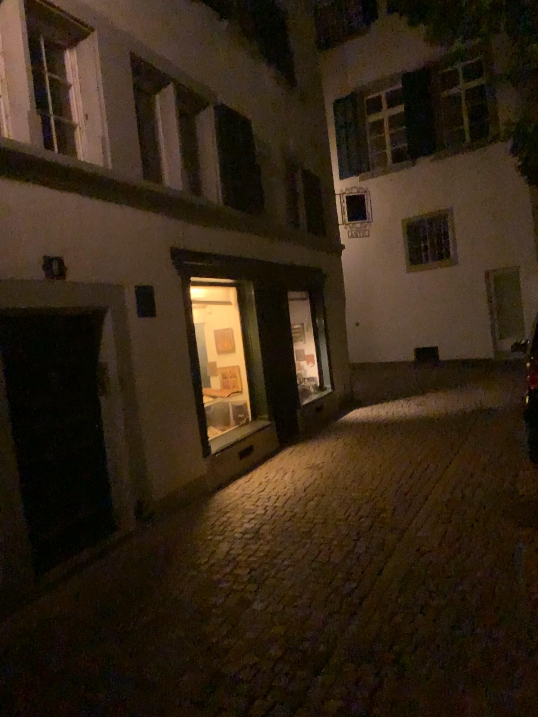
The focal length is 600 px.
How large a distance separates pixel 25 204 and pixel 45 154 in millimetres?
461

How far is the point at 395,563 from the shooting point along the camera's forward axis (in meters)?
3.88

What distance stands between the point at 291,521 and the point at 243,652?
1852mm

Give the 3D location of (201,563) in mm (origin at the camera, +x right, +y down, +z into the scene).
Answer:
(-464, 1492, 4184)

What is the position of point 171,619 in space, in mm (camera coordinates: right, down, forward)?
(-556, 1541, 3418)

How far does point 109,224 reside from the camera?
4.90 meters

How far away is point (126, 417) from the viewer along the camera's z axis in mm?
4992

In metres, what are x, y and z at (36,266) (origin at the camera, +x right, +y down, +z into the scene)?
(-1.60, -0.59, 4.12)

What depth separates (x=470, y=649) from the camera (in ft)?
9.18

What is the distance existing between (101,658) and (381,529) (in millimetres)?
2251

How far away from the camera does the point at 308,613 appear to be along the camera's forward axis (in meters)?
3.36

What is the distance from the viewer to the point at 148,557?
4359 millimetres

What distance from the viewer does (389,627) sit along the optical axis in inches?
122

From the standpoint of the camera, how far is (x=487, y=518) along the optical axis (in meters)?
4.45

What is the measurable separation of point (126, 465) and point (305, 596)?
2069mm

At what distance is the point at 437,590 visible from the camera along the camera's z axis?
11.3ft
